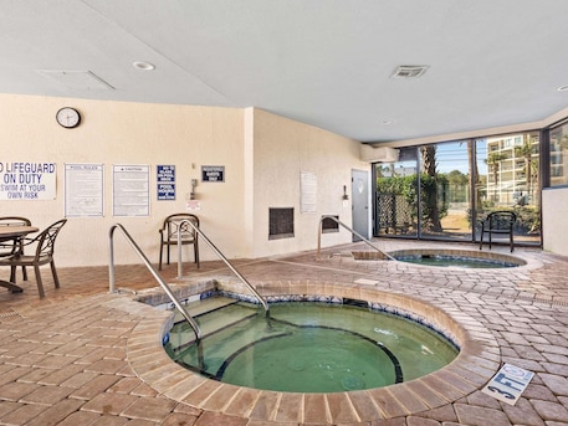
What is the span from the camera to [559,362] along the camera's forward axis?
5.78 ft

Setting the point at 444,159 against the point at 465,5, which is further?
the point at 444,159

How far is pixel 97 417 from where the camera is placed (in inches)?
54.6

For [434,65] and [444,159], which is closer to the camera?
[434,65]

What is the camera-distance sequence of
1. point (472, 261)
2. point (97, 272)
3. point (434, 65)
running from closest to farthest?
point (434, 65) < point (97, 272) < point (472, 261)

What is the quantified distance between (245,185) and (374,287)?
9.95 feet

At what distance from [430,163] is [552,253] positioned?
3.26 metres

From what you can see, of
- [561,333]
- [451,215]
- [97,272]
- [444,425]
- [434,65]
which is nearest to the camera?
[444,425]

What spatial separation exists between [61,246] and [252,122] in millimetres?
3607

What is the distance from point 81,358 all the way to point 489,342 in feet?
8.50

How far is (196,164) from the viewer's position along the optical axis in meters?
5.37

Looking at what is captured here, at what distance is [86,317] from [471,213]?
7.68m

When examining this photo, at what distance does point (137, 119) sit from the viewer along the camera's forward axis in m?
5.14

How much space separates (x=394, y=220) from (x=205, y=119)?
5664mm

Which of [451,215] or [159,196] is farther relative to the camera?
[451,215]

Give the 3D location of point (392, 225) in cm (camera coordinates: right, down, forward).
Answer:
(302, 33, 849)

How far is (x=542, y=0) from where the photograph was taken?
2368mm

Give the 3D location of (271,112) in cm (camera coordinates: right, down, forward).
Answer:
(-21, -183, 562)

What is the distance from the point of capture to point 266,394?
5.01ft

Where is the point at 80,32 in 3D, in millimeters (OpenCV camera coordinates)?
(-1922, -1711, 2989)

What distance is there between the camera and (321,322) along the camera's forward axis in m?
3.26

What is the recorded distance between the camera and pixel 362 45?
315 centimetres

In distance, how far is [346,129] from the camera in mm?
6878
